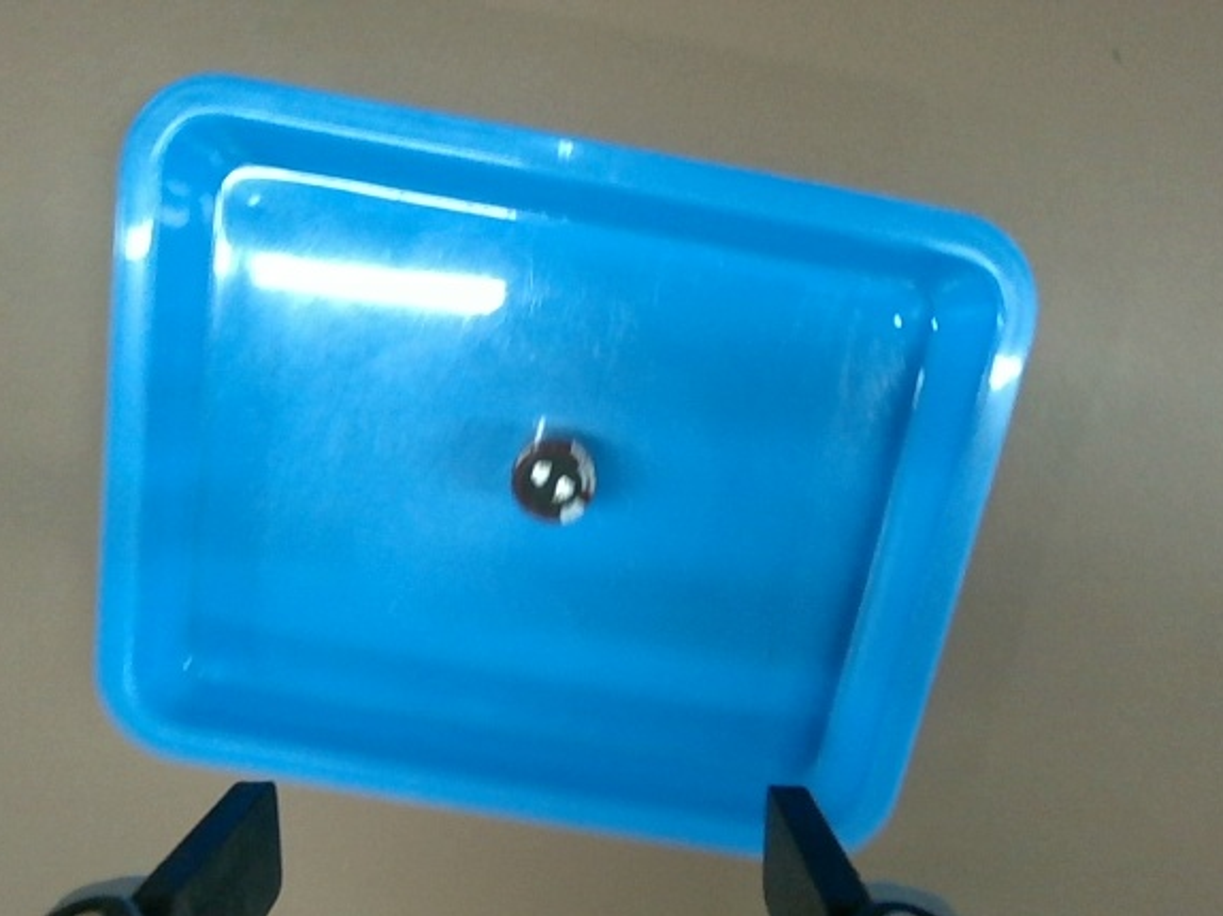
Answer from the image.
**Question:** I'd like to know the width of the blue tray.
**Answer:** Roughly 33.5 cm.

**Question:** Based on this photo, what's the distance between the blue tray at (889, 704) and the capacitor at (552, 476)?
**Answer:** My estimate is 17.0 cm.

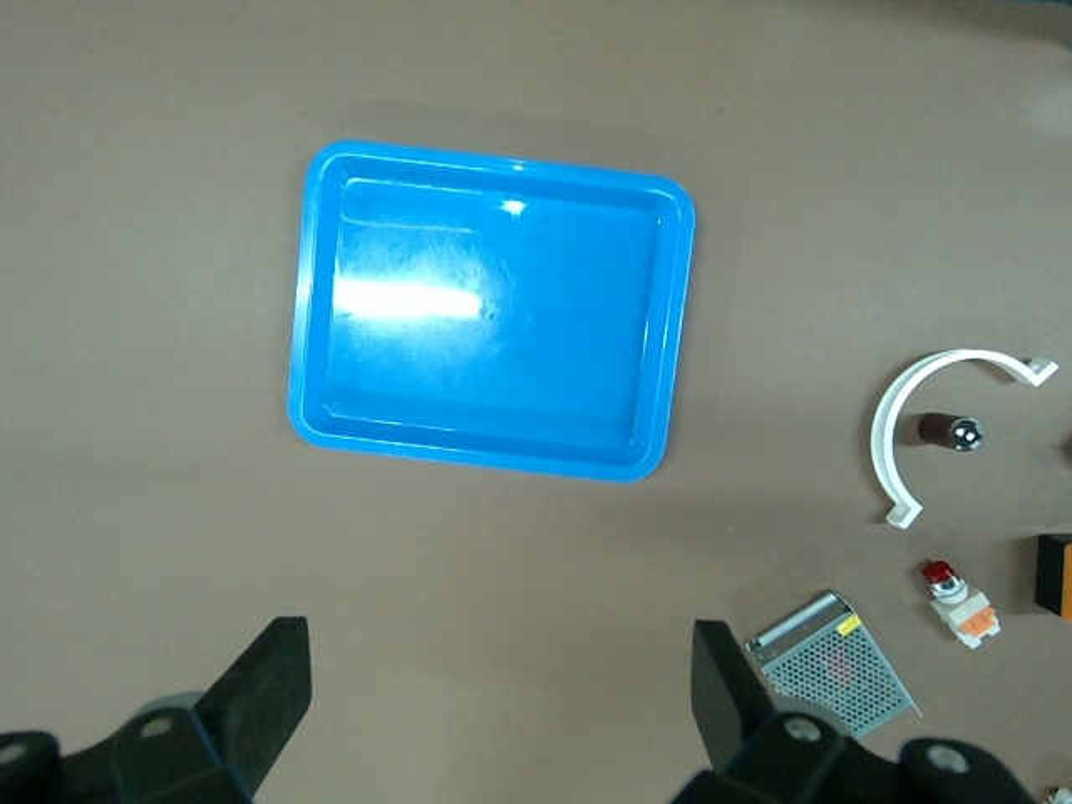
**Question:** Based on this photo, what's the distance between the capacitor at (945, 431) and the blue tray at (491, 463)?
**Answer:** My estimate is 39.5 cm.

